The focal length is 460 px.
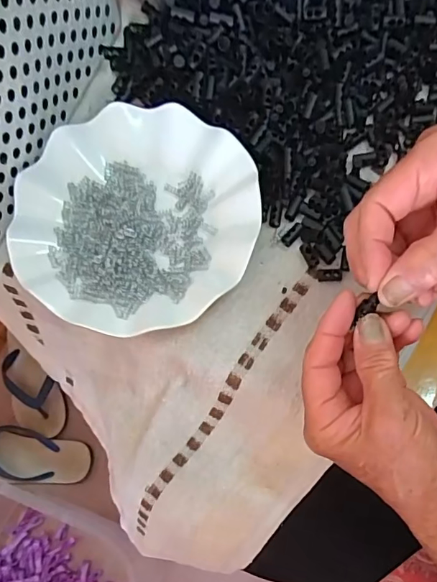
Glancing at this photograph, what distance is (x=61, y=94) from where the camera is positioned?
0.435 metres

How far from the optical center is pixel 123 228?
39.2 cm

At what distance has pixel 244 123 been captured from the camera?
1.337 feet

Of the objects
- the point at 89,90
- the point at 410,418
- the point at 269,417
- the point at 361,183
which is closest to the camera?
the point at 410,418

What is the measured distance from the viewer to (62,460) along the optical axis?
2.648ft

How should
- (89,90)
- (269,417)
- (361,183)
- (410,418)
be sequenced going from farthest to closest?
1. (89,90)
2. (361,183)
3. (269,417)
4. (410,418)

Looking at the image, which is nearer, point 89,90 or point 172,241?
point 172,241

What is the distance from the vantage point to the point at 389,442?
230 millimetres

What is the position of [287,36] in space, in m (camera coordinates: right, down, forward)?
(0.060, -0.190, 0.435)

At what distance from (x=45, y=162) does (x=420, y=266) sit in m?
0.303

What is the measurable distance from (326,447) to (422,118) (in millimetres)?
287

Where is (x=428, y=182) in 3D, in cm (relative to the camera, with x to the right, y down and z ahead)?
(11.0, -5.2, 25.2)

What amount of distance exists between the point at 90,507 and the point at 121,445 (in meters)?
0.461

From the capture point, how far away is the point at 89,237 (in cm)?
39.1

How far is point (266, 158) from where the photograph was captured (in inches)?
15.66

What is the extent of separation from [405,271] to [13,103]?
0.978 ft

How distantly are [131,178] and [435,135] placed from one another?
0.240 m

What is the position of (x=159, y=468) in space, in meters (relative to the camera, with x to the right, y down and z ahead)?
(-0.049, 0.149, 0.364)

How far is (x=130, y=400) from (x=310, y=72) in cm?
30.8

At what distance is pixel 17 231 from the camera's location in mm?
393

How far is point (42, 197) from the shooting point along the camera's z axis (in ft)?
1.343

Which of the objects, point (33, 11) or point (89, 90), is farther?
point (89, 90)

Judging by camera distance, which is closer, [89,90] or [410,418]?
[410,418]
